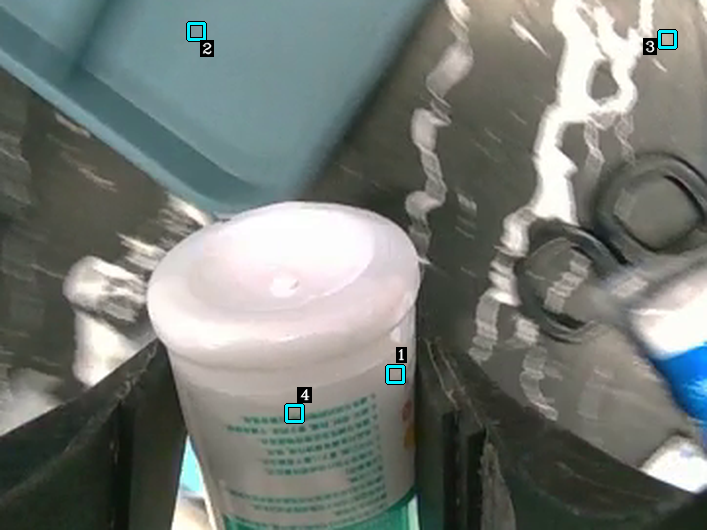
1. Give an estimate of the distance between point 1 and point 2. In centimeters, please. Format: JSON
{"result_cm": 14.8}
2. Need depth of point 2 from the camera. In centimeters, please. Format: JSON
{"result_cm": 23.0}
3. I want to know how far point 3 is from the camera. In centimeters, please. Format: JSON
{"result_cm": 20.7}
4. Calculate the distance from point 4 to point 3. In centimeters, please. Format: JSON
{"result_cm": 15.4}
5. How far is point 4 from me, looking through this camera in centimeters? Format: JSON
{"result_cm": 11.8}
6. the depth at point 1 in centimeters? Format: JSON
{"result_cm": 12.4}
